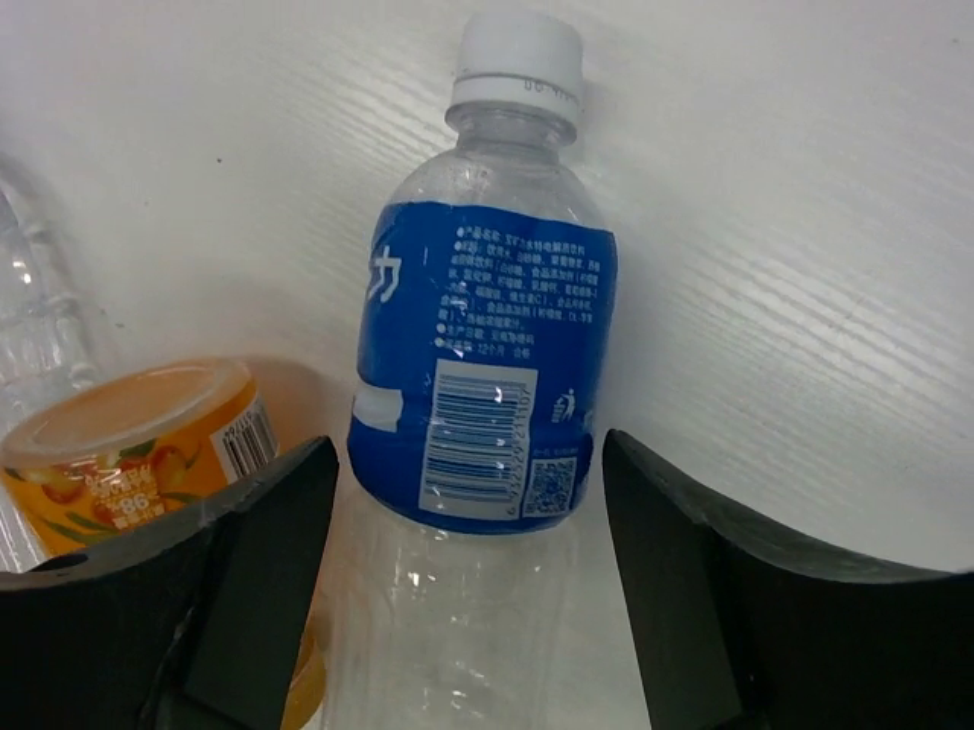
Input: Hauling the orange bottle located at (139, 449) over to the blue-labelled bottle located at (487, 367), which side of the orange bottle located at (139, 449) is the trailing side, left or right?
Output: Left.
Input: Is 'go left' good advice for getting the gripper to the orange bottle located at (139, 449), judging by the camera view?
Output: Yes.
